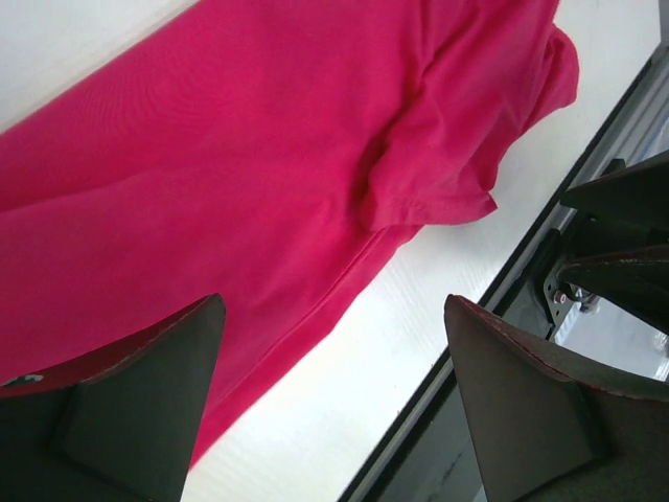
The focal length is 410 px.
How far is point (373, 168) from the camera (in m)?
0.21
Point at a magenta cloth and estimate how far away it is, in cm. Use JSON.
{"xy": [254, 157], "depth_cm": 18.5}
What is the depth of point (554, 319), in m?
0.42
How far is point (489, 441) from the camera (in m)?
0.10
